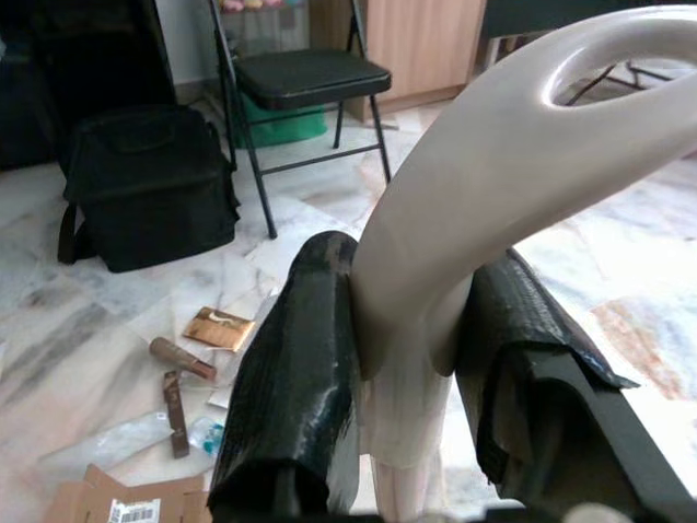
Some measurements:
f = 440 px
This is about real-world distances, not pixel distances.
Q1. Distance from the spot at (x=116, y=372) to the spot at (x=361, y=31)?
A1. ~42.9 in.

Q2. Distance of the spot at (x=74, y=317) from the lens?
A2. ~40.3 in.

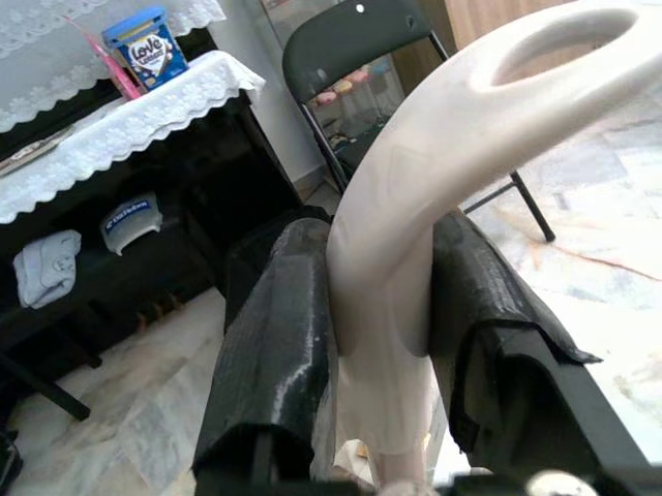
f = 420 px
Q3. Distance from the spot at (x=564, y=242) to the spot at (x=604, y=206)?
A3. ~6.3 in.

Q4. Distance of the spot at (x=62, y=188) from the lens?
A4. ~42.6 in.

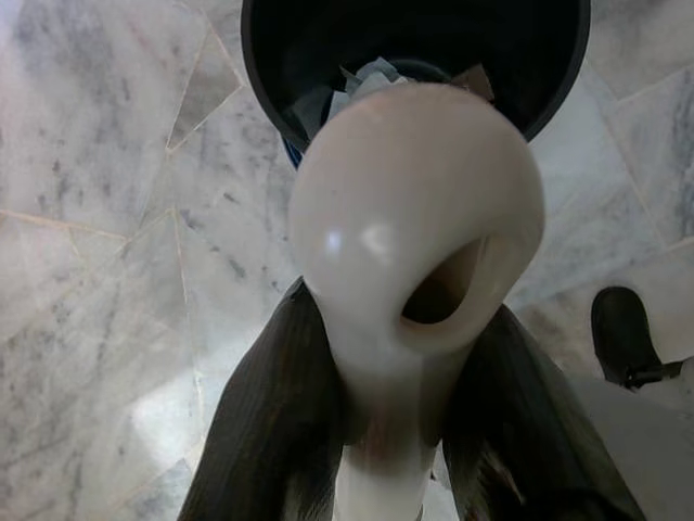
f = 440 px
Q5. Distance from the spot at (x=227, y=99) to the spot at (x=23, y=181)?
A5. ~14.3 in.

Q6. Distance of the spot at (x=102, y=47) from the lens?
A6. ~27.7 in.

